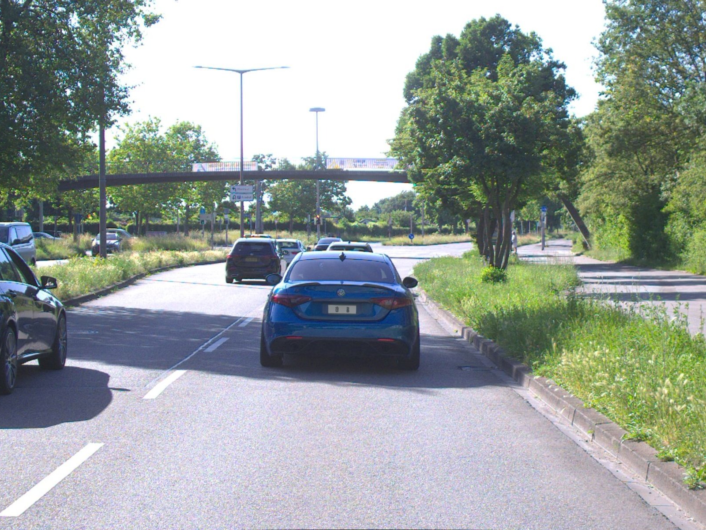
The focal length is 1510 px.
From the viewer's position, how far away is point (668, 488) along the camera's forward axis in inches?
374

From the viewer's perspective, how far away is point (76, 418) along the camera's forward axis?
12765mm

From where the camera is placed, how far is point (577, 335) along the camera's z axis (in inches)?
727

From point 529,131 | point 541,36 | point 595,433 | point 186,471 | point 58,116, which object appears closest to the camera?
point 186,471

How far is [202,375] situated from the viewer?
1675 centimetres

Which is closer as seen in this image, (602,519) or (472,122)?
(602,519)

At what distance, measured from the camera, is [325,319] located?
16.7m

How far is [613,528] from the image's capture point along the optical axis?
8.18 meters

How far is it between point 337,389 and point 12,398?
340 cm

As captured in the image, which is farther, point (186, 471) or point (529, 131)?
point (529, 131)

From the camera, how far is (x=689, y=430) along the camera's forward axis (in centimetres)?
1033

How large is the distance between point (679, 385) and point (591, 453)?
0.82 meters

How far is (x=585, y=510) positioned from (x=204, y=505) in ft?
7.28

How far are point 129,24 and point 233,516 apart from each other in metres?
24.6

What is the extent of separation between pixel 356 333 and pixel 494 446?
526 centimetres

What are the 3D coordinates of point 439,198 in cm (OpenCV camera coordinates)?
(413, -314, 7205)

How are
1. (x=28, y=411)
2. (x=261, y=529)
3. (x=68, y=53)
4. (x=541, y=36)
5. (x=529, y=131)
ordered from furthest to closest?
1. (x=541, y=36)
2. (x=529, y=131)
3. (x=68, y=53)
4. (x=28, y=411)
5. (x=261, y=529)

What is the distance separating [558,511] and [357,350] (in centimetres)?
798

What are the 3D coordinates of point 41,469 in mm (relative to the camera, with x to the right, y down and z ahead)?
(-2056, 1340, 9990)

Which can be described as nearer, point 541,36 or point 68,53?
point 68,53

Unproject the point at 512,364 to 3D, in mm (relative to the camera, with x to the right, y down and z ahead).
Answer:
(2002, 1230, 18894)

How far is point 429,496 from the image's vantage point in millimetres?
9206

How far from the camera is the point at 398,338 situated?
54.8 ft
